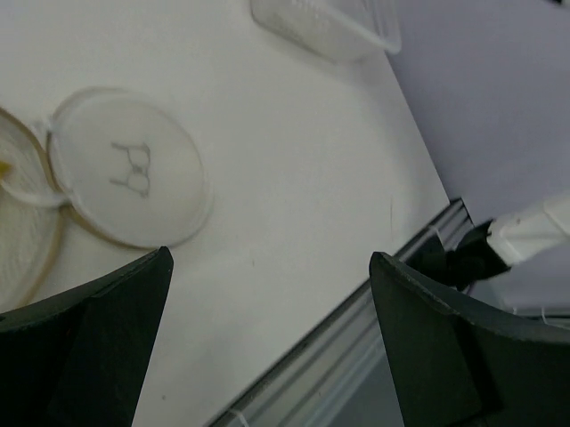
Q1. Assess if the spot at (131, 331) is at a larger distance from the camera than the spot at (443, 379).
A1. Yes.

Q2. Assess if the spot at (218, 199) is at a larger distance from the camera than the spot at (516, 189).
A2. No.

Q3. Assess if the spot at (281, 382) is at a larger distance from the camera than the spot at (419, 48).
A3. No.

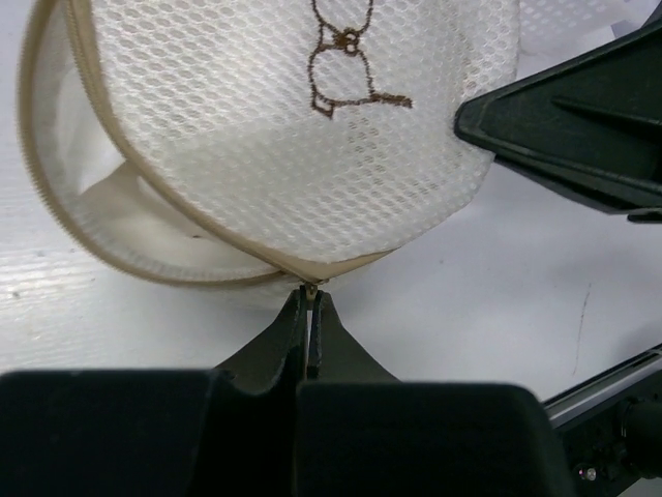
Q4. Assess if the spot at (276, 333) is at a larger distance from the camera than the spot at (344, 53).
A4. No.

Q5. Assess if the spot at (615, 172) is at a larger distance from the camera than the spot at (485, 349).
A5. No.

Q6. Assess if the spot at (314, 89) is at a larger distance from the camera than the spot at (483, 303).
A6. No.

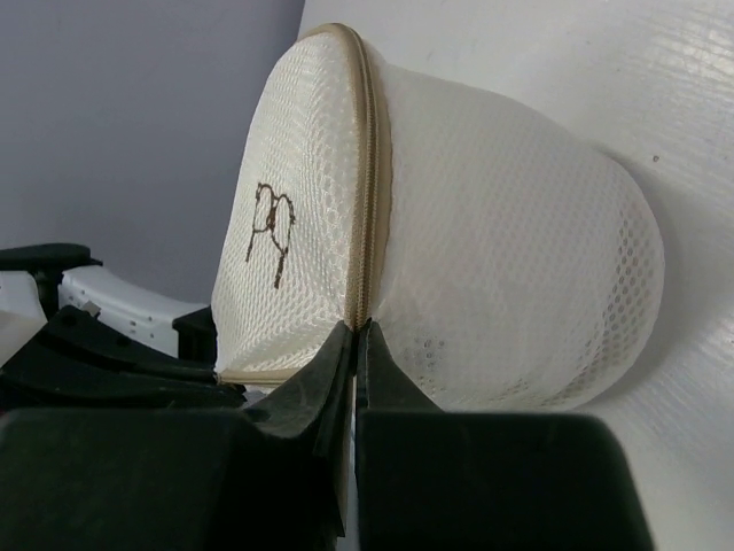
Q7. Assess if the spot at (91, 20) is at a larger distance from the camera than the spot at (443, 392).
A7. Yes.

Q8. Assess if the spot at (653, 208) is at a larger distance from the camera than the spot at (375, 370).
A8. Yes.

Q9. Assess if the spot at (184, 145) is at a larger distance from the camera than the spot at (643, 25).
A9. Yes.

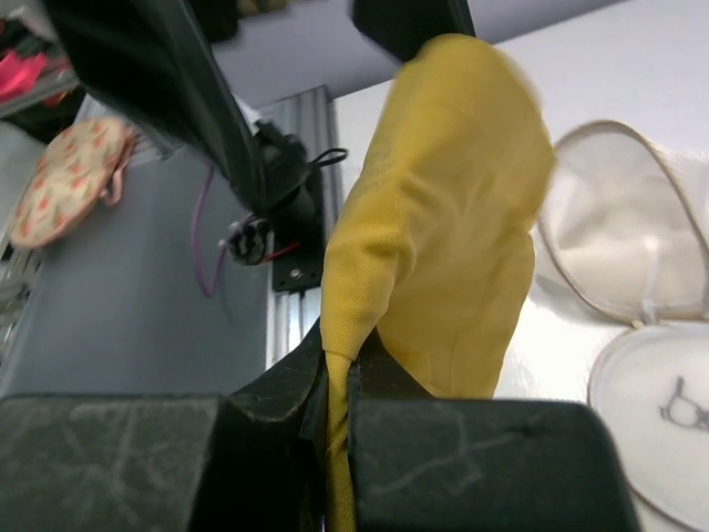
Q10. Assess if the spot at (376, 96) is at a larger distance from the camera than the spot at (453, 327).
A10. Yes.

Q11. Assess if the spot at (76, 364) is at a larger distance from the camera than the spot at (634, 422).
A11. Yes.

Q12. Assess if the spot at (212, 114) is at a larger distance from the camera than the spot at (433, 296).
A12. No.

